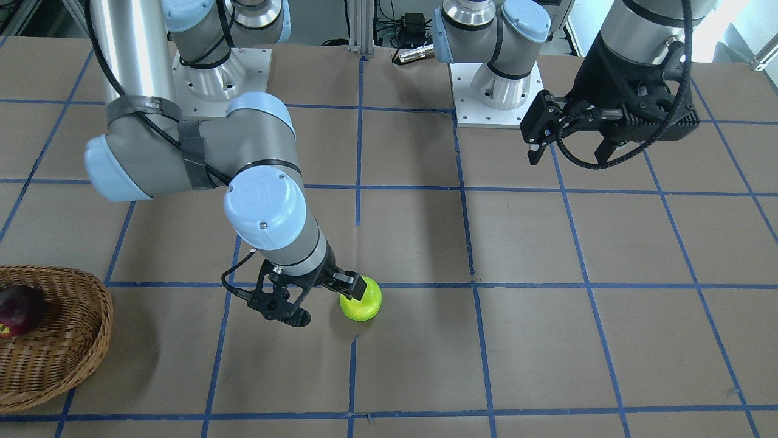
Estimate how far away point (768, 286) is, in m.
0.90
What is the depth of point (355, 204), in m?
0.95
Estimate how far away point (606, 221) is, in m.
0.95
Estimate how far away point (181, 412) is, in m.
0.72
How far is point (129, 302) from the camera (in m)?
0.81
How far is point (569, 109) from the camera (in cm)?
46.5
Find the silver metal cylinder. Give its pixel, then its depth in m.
(419, 52), 1.181 m
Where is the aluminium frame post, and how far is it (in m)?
(361, 12), 1.090 m
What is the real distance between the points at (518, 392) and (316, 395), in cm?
36.4
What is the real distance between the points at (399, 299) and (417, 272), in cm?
7.2
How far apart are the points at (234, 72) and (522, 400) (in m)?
0.98
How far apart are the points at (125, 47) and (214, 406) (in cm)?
57.6
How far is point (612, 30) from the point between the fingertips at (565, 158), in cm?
19.0
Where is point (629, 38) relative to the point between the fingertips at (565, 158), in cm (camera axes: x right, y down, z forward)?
-1.4, -8.1, -17.3
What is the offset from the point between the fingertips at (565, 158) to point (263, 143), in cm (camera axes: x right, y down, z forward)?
-37.0, -0.5, -8.2
